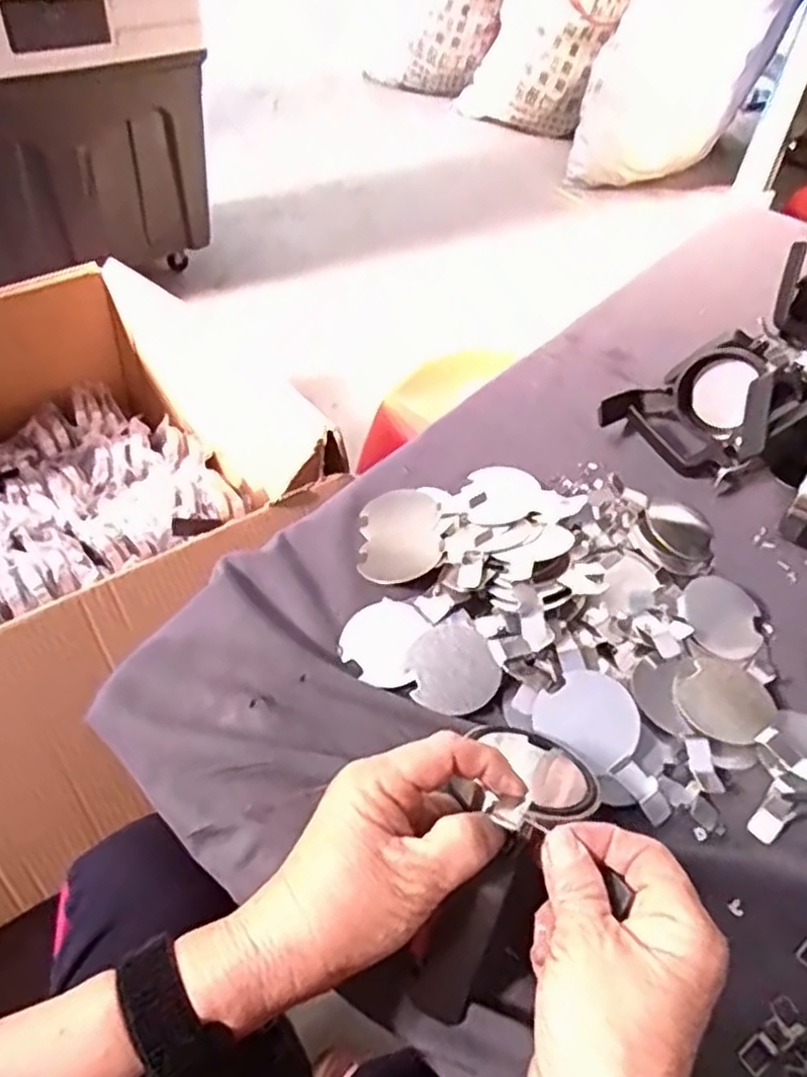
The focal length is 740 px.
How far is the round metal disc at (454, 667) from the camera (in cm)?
42.9
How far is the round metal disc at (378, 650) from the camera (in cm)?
44.6
